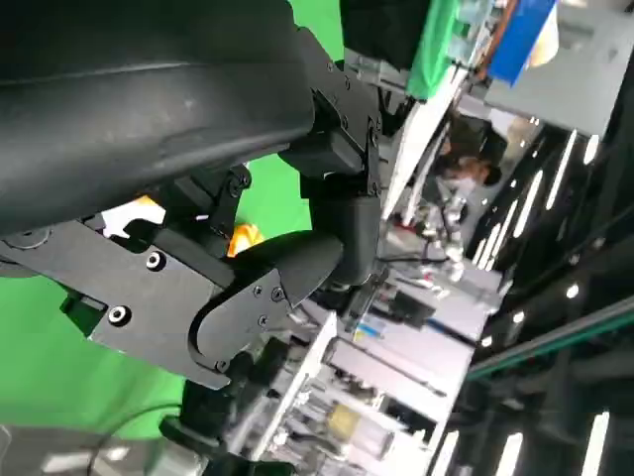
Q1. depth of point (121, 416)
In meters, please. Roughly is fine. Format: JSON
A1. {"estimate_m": 0.42}

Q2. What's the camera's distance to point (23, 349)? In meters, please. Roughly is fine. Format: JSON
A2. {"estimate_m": 0.28}

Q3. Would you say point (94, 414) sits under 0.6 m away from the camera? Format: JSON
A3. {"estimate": true}

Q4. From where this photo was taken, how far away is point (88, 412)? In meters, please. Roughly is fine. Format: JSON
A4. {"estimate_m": 0.37}

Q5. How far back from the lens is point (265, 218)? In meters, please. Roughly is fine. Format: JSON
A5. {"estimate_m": 0.62}

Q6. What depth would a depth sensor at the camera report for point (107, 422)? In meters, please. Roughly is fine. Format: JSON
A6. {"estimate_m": 0.40}

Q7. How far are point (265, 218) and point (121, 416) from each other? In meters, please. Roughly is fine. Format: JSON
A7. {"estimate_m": 0.33}

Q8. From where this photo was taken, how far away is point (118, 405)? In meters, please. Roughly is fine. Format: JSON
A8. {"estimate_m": 0.41}

